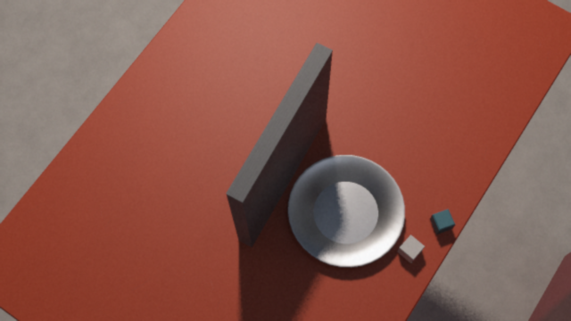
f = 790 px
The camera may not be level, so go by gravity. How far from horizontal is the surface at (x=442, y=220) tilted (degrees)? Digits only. 1
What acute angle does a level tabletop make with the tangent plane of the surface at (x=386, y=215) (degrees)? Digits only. 25
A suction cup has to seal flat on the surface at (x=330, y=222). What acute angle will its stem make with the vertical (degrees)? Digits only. 0
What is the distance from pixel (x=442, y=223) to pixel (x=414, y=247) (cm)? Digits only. 5.0
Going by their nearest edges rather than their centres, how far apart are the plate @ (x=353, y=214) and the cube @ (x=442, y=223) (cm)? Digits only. 3.5
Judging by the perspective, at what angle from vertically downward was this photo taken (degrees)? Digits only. 20
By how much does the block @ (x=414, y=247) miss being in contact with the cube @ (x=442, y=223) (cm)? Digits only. 2.9
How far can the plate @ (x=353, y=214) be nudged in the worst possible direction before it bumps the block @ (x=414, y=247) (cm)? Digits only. 0.8
